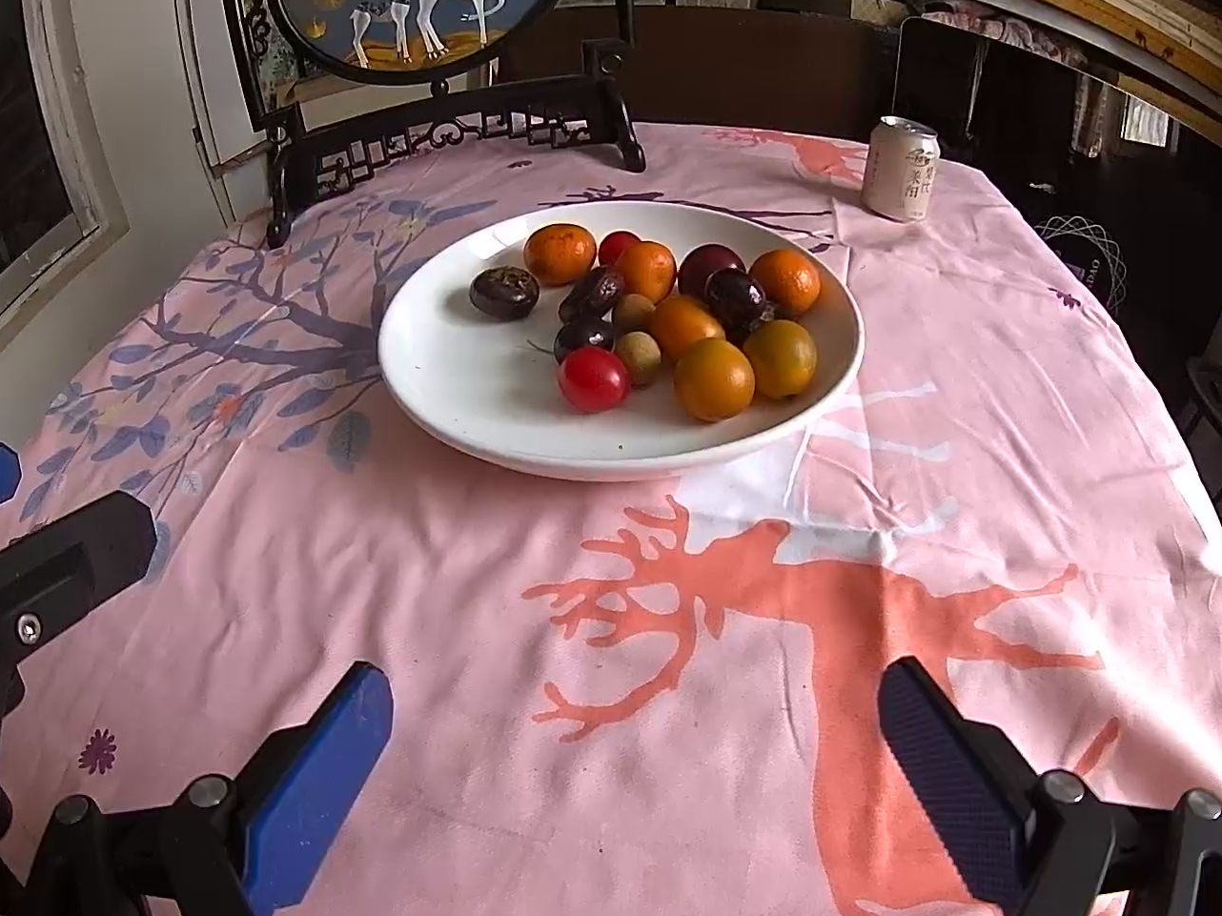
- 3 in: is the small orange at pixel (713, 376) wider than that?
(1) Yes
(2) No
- (2)
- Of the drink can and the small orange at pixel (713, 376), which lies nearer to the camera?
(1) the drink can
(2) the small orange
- (2)
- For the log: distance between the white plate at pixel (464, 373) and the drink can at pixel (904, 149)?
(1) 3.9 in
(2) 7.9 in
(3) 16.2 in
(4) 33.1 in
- (3)
